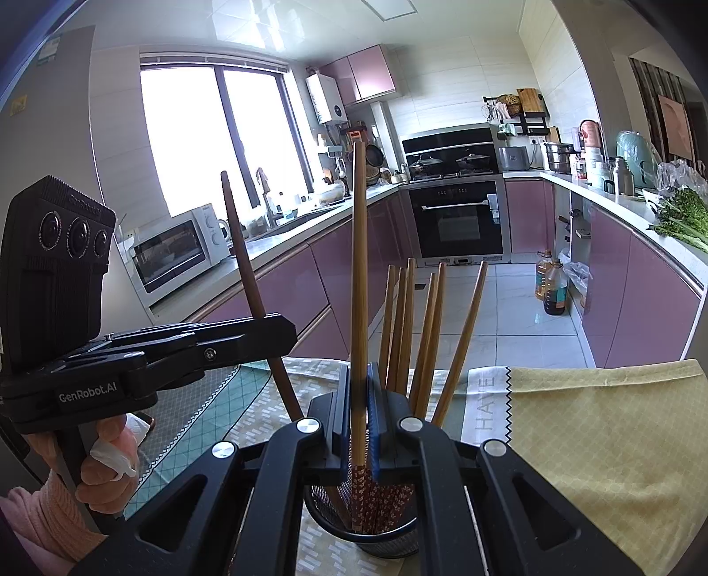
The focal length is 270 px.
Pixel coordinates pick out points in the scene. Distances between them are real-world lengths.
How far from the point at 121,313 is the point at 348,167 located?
2388 millimetres

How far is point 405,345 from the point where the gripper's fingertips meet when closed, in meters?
0.054

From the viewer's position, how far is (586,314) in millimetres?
990

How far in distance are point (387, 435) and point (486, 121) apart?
280.1cm

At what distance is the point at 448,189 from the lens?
197.2cm

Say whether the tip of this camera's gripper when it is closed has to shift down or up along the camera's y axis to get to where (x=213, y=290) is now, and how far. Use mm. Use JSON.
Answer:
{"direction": "up", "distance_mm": 86}

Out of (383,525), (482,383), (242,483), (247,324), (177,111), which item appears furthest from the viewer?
(177,111)

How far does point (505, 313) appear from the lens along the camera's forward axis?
1.522 m

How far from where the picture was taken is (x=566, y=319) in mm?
1266

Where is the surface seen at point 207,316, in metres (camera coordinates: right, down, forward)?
(-0.436, 0.027, 0.716)

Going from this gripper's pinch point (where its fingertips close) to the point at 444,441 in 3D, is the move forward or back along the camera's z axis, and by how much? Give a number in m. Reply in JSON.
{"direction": "back", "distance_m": 0.061}

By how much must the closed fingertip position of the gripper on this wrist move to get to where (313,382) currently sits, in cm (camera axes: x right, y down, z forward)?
(-6.1, 6.9, 23.7)

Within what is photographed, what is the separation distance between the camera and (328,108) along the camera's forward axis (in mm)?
1932

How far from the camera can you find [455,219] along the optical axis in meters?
2.079

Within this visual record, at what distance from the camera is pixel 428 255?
2.362 metres

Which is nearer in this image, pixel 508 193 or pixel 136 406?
pixel 136 406

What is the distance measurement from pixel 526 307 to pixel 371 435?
5.883 ft

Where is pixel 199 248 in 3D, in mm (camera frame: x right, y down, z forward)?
(-576, -216, 869)

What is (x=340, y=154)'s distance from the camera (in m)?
2.221

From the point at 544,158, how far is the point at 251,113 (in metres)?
2.333

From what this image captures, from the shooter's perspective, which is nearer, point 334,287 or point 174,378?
point 174,378

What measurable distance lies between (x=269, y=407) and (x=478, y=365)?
1.170 metres

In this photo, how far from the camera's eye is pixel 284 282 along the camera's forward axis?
1013 millimetres

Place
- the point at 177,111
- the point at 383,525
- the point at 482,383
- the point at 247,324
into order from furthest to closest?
the point at 177,111, the point at 482,383, the point at 383,525, the point at 247,324

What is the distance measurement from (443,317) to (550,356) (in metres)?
0.744

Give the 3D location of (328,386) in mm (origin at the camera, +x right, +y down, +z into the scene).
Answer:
(-37, 107, 353)

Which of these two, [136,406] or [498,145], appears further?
[498,145]
